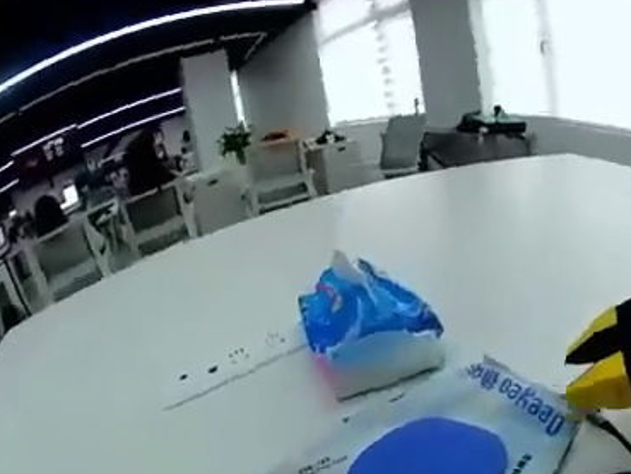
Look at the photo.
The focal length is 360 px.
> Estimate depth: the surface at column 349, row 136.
approximately 428.1 centimetres
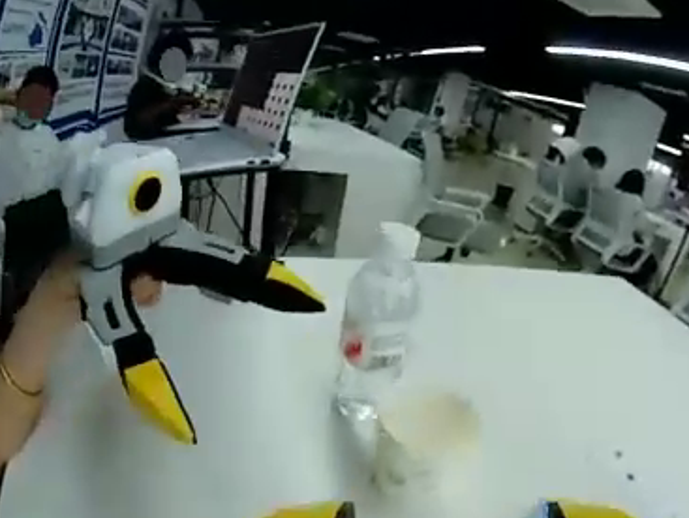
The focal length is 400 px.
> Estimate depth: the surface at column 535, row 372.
approximately 44.8 centimetres
